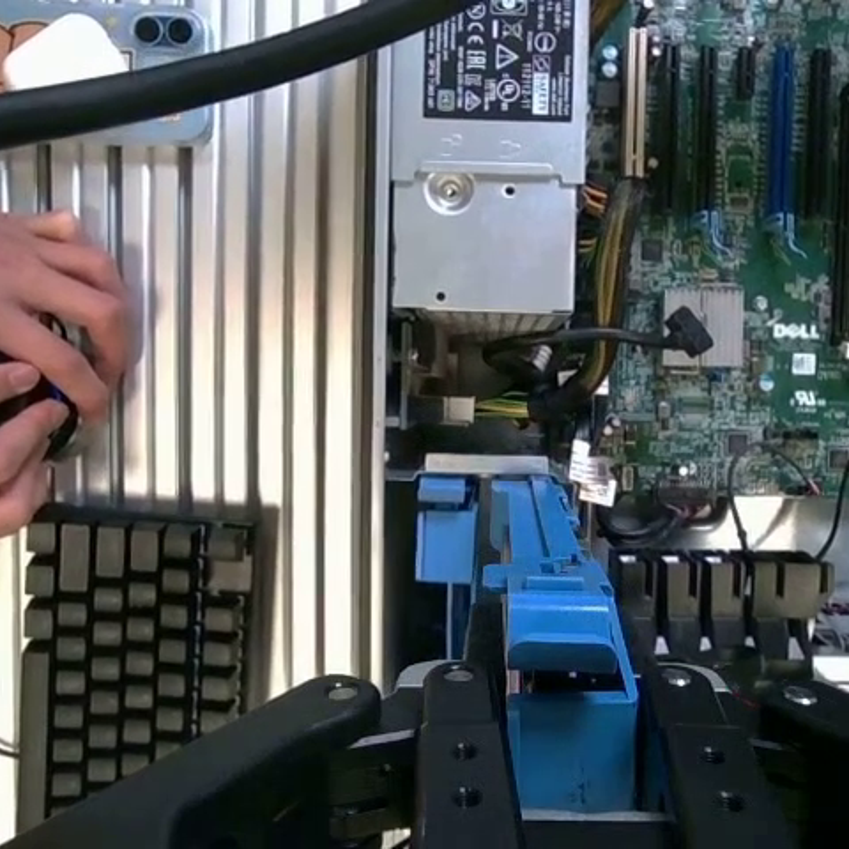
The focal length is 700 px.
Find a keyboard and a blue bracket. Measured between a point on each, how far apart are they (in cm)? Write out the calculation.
Keyboard: at (135, 619), depth ≈ 37.6 cm
Blue bracket: at (572, 733), depth ≈ 10.9 cm
Difference across the image ≈ 21.6 cm
Depth difference = 37.6 - 10.9 = 26.7 cm
Total distance = sqrt(difference across the image^2 + depth difference^2) = sqrt(21.6^2 + 26.7^2) = 34.3 cm
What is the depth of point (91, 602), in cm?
38.0
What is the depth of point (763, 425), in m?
0.394
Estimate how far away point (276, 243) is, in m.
0.402
